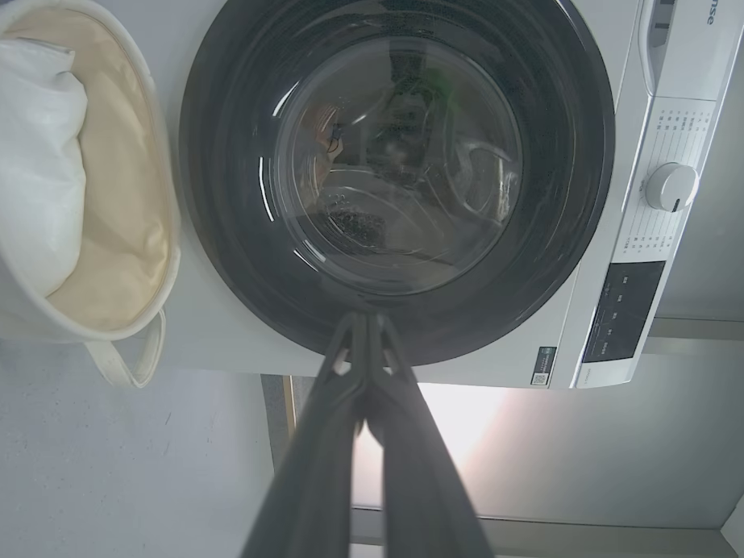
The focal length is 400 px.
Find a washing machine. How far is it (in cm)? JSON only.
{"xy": [439, 151], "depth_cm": 48.2}
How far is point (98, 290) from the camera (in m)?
0.439
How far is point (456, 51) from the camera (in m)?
0.428
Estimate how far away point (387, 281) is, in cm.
52.9
